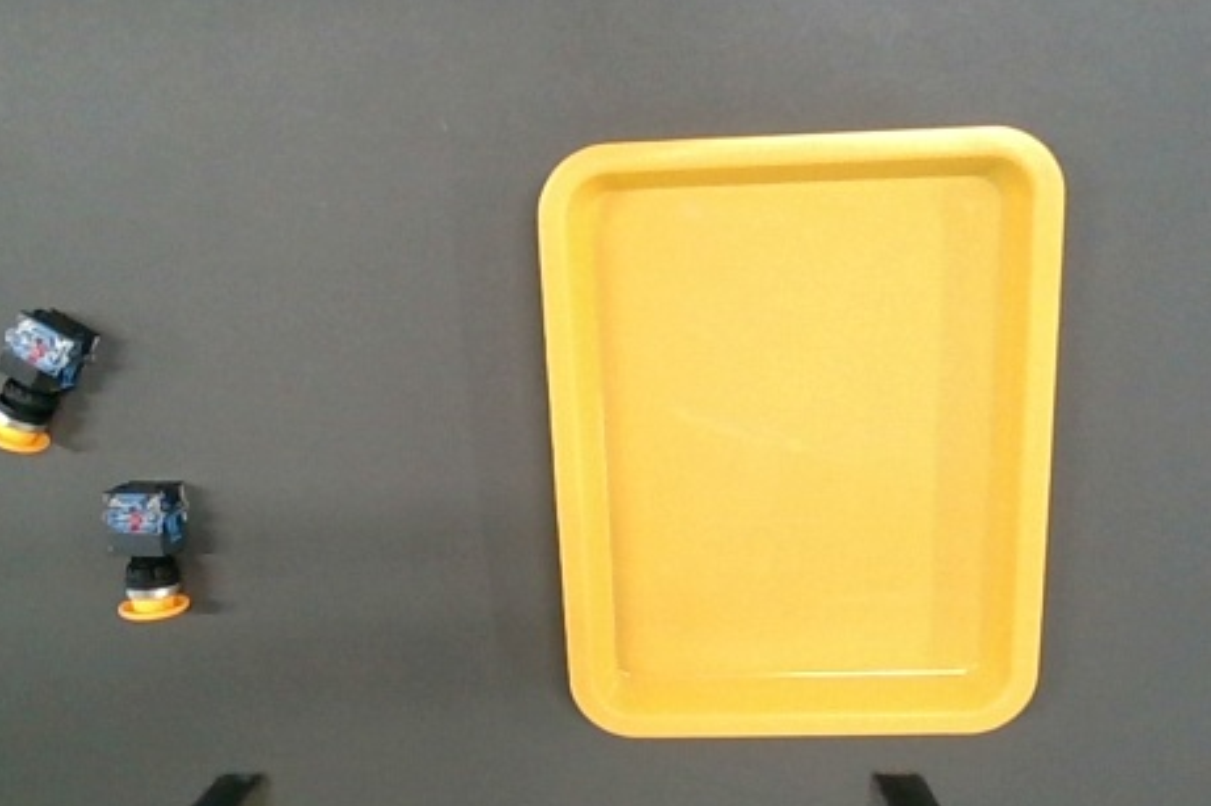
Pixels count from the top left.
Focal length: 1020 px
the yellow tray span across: 27 cm.
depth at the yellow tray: 57 cm.
